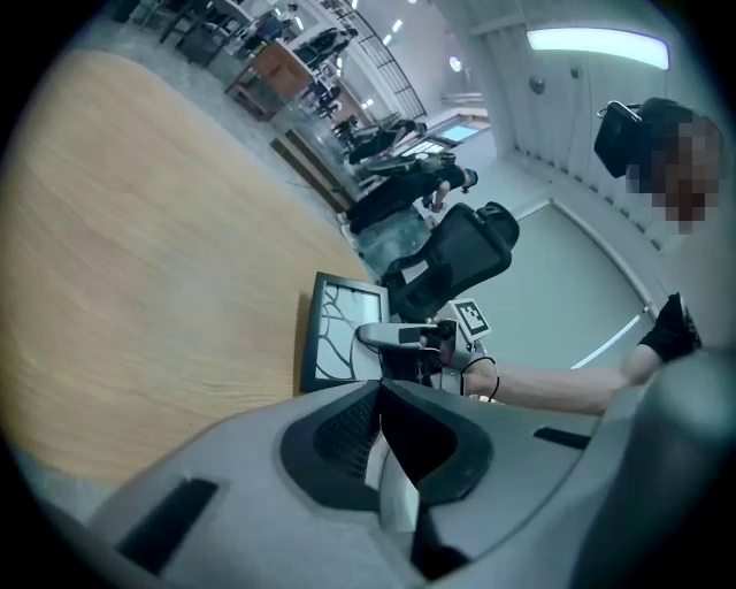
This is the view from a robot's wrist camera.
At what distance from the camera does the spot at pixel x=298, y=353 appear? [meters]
It's about 0.206 meters away.

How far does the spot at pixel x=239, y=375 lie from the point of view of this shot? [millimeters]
135 millimeters or so.

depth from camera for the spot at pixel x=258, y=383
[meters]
Estimated at 0.147 meters.

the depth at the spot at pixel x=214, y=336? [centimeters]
Somewhere near 13.0 centimeters.

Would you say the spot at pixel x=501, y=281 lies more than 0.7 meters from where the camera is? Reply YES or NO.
YES

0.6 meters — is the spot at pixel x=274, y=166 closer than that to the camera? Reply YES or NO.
NO

